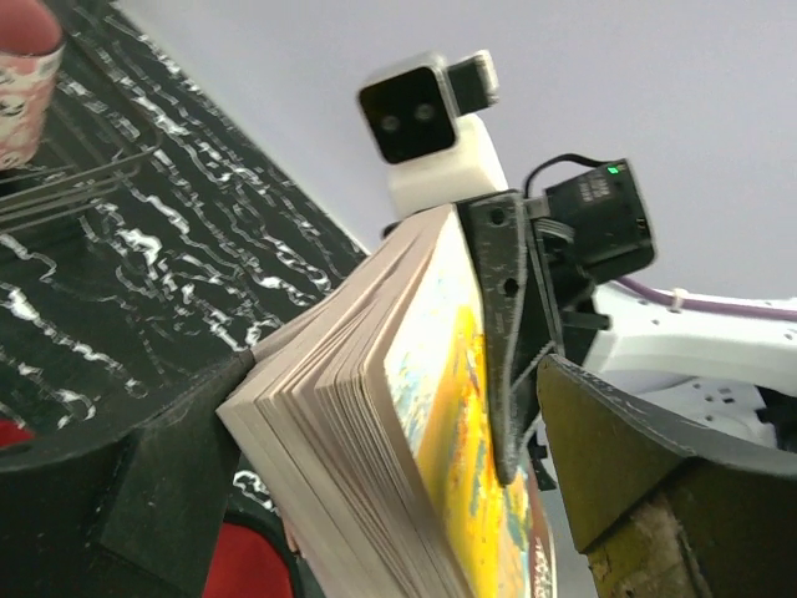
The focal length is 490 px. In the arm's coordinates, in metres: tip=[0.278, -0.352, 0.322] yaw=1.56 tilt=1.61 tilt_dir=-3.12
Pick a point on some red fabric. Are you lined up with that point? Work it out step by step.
Red fabric: pixel (247, 569)
Spot straight below the gripper: (394, 366)
Gap right in the image ≈ 0.063 m, after correcting for the viewing angle (in raw pixels, the point is left of the landing spot)
Gap up in the image ≈ -0.005 m
Image right, in the arm's axes = (cos(yaw), sin(yaw)) = (cos(1.56), sin(1.56)) = (0.011, 1.000)
Image up, in the arm's axes = (-sin(yaw), cos(yaw)) = (-1.000, 0.011)
Move = gap right × image right + gap up × image up = 0.063 × (0.011, 1.000) + (-0.005) × (-1.000, 0.011) = (0.006, 0.063) m
New position = tip + move = (0.278, -0.352) + (0.006, 0.063) = (0.284, -0.289) m
Length of the move = √(0.006² + 0.063²) = 0.063 m
Lined up (within 0.02 m)? 0.063 ≥ 0.02, so no
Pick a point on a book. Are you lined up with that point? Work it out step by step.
Book: pixel (358, 417)
Spot straight below the gripper: (394, 366)
Gap right in the image ≈ -0.024 m
Gap up in the image ≈ -0.033 m
Image right, in the arm's axes = (cos(yaw), sin(yaw)) = (cos(1.56), sin(1.56)) = (0.011, 1.000)
Image up, in the arm's axes = (-sin(yaw), cos(yaw)) = (-1.000, 0.011)
Move = gap right × image right + gap up × image up = -0.024 × (0.011, 1.000) + (-0.033) × (-1.000, 0.011) = (0.033, -0.024) m
New position = tip + move = (0.278, -0.352) + (0.033, -0.024) = (0.311, -0.376) m
Length of the move = √(0.033² + (-0.024)²) = 0.041 m
Lined up (within 0.02 m)? 0.041 ≥ 0.02, so no
